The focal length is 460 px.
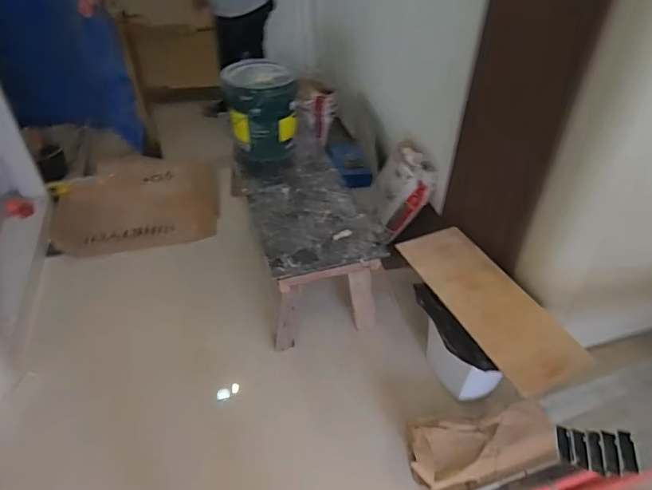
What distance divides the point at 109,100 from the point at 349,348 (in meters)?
1.707

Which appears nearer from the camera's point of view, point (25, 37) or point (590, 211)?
point (590, 211)

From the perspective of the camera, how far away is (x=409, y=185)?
1844 mm

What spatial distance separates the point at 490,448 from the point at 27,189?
6.916ft

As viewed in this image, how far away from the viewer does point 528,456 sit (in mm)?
1378

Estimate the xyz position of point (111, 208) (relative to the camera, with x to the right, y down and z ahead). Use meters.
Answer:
(-0.966, -0.163, 2.084)

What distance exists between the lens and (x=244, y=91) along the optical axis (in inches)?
65.16

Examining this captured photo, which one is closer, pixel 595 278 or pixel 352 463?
pixel 595 278

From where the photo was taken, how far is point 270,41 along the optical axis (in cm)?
239.9

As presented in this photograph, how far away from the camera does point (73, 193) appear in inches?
82.35

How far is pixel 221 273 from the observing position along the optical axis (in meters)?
2.098

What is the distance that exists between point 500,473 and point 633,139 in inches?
38.63

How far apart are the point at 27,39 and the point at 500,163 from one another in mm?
2158

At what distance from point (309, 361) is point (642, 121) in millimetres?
1308

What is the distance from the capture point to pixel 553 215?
4.290 feet

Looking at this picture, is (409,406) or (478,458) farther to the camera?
(409,406)

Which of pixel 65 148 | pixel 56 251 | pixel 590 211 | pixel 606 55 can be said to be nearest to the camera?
pixel 606 55

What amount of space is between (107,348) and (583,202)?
1739 millimetres

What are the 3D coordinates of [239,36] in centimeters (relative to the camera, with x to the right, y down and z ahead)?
(-44.0, -106.0, 235.6)

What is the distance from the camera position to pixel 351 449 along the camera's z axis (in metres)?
1.491

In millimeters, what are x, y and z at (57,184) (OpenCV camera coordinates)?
(-1319, -296, 2279)

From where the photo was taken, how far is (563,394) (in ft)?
5.013

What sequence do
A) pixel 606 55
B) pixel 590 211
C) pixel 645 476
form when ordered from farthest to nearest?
1. pixel 645 476
2. pixel 590 211
3. pixel 606 55
